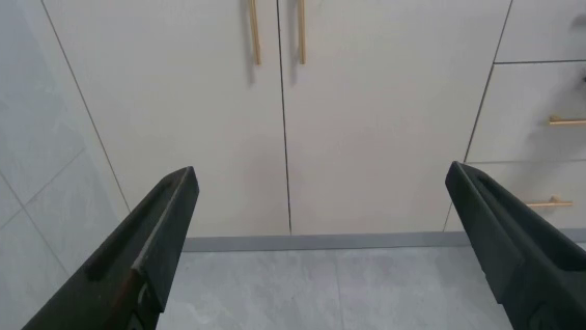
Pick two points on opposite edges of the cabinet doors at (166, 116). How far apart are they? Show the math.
True span ≈ 39.9 cm
Edge pixels: (94, 121), (282, 110)
Span in pixels = √((282 - 94)² + (121 - 110)²) = 188 px
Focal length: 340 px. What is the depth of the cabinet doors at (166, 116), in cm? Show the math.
Distance from the camera = focal length · true span / span in pixels = 340 · 39.9 / 188 = 72.2 cm
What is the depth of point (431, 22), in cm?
59.9
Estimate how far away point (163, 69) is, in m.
0.648
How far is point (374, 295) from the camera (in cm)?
89.8
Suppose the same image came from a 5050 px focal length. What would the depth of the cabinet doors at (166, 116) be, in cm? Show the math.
Distance from the camera = focal length · true span / span in pixels = 5050 · 39.9 / 188 = 1071.8 cm
